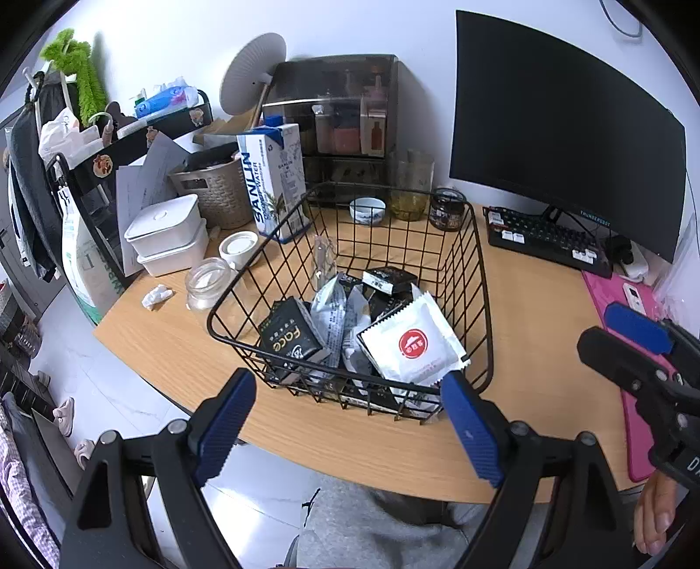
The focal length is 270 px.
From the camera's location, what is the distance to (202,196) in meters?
0.436

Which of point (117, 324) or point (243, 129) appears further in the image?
point (243, 129)

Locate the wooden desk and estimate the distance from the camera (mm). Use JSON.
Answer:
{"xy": [533, 306], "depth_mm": 335}

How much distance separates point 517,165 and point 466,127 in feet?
0.321

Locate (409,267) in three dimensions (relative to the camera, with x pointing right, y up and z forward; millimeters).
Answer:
(96, 48, 400)

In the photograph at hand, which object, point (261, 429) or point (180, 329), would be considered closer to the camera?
point (261, 429)

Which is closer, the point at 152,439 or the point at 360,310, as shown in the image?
the point at 152,439

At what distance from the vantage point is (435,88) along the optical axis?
16.04 inches

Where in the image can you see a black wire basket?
(480, 262)

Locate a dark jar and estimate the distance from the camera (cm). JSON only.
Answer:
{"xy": [446, 215], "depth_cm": 44.3}

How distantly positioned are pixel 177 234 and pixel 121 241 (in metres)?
0.135

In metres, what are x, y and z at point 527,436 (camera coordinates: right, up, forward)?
(0.056, -0.042, 0.061)

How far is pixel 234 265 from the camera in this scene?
378 mm

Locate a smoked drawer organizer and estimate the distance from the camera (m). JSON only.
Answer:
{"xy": [341, 122], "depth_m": 0.401}

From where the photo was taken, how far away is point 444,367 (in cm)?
18.6

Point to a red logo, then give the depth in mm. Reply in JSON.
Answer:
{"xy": [411, 345], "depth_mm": 192}

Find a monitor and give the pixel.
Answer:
(559,131)

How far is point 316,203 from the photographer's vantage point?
53.3 centimetres

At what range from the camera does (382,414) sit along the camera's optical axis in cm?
25.0

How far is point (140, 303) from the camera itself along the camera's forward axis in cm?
36.9

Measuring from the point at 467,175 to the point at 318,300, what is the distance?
306 mm

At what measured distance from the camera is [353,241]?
41.0cm

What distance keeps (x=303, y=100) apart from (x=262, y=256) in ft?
0.983
